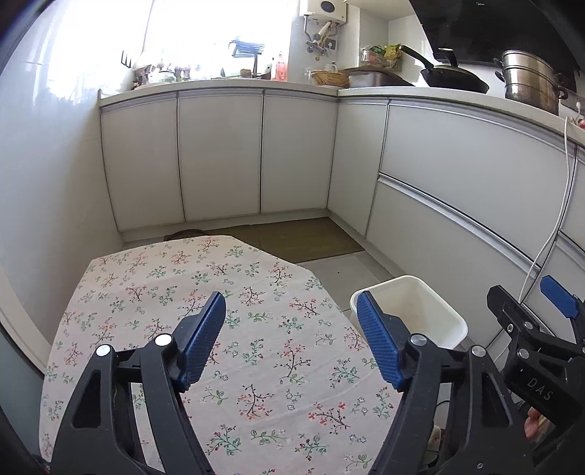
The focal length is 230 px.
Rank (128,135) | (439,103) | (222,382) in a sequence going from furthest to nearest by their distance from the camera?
(128,135)
(439,103)
(222,382)

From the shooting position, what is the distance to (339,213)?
3.991ft

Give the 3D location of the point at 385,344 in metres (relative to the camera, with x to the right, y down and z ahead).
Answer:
(0.037, 0.042, 0.078)

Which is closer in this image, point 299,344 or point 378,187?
point 299,344

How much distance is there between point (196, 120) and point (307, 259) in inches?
32.20

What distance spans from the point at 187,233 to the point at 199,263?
0.695 meters

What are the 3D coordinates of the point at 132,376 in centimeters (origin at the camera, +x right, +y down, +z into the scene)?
(-5.7, 4.8, 5.3)

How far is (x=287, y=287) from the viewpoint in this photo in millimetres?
461

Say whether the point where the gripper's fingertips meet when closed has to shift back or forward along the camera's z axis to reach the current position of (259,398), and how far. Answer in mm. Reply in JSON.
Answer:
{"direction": "forward", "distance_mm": 121}

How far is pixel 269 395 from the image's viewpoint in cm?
25.7

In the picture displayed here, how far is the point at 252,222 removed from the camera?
1229 mm

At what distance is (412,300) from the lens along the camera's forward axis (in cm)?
50.7

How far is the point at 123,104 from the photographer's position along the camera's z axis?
25.75 inches

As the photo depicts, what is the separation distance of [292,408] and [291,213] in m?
1.110

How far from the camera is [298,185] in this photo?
1200mm

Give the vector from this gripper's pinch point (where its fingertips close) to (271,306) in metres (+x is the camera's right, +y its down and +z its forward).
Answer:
(-0.041, 0.093, 0.281)

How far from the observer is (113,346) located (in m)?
0.267

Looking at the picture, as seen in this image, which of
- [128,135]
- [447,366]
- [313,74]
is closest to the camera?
[447,366]

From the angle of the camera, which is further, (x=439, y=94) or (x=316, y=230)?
(x=316, y=230)

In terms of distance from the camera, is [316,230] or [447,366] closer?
[447,366]

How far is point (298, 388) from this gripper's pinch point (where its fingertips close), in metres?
0.227

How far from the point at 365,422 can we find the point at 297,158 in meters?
1.125

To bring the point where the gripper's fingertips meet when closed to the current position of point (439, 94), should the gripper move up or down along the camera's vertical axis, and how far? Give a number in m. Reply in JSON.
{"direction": "up", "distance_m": 0.487}

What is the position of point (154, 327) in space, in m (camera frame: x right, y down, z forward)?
(-0.250, 0.159, 0.328)

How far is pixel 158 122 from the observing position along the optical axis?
0.774m

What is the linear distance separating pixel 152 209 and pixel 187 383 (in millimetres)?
1142

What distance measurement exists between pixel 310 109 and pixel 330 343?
1.063m
